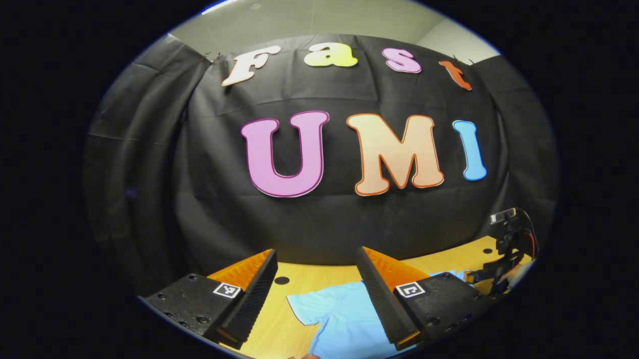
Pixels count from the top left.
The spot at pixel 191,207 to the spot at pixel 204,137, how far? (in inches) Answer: 13.6 in
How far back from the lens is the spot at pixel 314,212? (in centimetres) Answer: 49.9 cm
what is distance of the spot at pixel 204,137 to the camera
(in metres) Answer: 0.546 m
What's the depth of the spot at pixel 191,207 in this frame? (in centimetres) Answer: 52.2 cm
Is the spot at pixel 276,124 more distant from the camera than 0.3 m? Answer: yes
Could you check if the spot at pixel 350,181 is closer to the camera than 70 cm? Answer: yes
